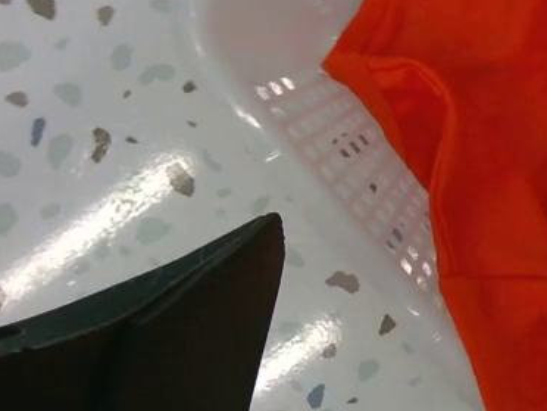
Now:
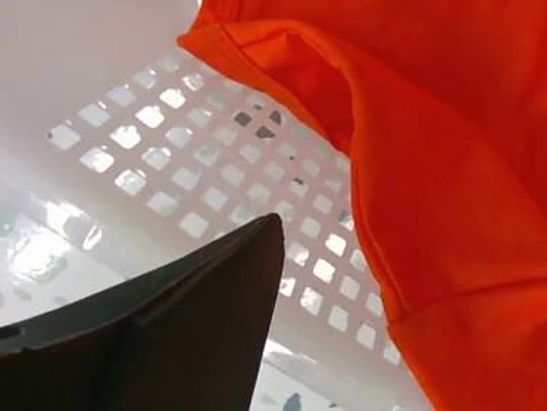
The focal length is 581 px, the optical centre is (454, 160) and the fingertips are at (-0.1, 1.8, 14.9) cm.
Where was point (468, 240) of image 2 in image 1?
[502, 236]
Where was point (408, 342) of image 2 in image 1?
[452, 294]
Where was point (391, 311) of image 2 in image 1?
[444, 269]
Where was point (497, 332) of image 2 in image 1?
[513, 309]
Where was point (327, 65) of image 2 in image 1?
[431, 94]
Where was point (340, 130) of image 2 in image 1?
[414, 151]
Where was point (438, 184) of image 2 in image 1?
[488, 192]
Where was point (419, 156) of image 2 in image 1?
[479, 169]
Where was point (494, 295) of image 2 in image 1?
[516, 282]
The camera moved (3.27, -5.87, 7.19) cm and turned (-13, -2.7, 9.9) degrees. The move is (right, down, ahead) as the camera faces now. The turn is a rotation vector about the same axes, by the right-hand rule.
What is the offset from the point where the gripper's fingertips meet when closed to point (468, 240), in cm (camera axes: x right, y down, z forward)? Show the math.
In image 1: (502, 236)
Lens distortion: small
With the camera's turn undone = (502, 236) rotated by (13, 2.7, -9.9) degrees = (531, 92)
Disparity in y = 92 - 240 = -148 px
Pixels from centre = 92 - 160 = -68 px
Depth = (focal length * move down - pixels from centre * move ahead) / disparity = (581 * (-5.87) - (-68) * 7.19) / (-148) = (-3410.47 - (-488.92)) / (-148) = -2921.55 / (-148) = 19.7 cm
Right of the camera = (x - centre x) * depth / focal length = (468 - 454) * 19.7 / 581 = 0.5 cm
Down from the camera = (y - centre y) * depth / focal length = (240 - 160) * 19.7 / 581 = 2.7 cm
Offset = (right, down, depth) - fingertips = (0.5, 2.7, 19.7) - (-0.1, 1.8, 14.9) = (0.6, 0.9, 4.8) cm
Between the fingers? no
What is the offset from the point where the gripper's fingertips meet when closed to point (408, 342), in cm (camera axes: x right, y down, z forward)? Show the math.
In image 1: (452, 294)
Lens distortion: small
With the camera's turn undone = (452, 294) rotated by (13, 2.7, -9.9) degrees = (490, 157)
Disparity in y = 157 - 342 = -185 px
Pixels from centre = 157 - 160 = -3 px
Depth = (focal length * move down - pixels from centre * move ahead) / disparity = (581 * (-5.87) - (-3) * 7.19) / (-185) = (-3410.47 - (-21.57)) / (-185) = -3388.9 / (-185) = 18.3 cm
Right of the camera = (x - centre x) * depth / focal length = (408 - 454) * 18.3 / 581 = -1.4 cm
Down from the camera = (y - centre y) * depth / focal length = (342 - 160) * 18.3 / 581 = 5.7 cm
Offset = (right, down, depth) - fingertips = (-1.4, 5.7, 18.3) - (-0.1, 1.8, 14.9) = (-1.3, 3.9, 3.4) cm
Between the fingers? no
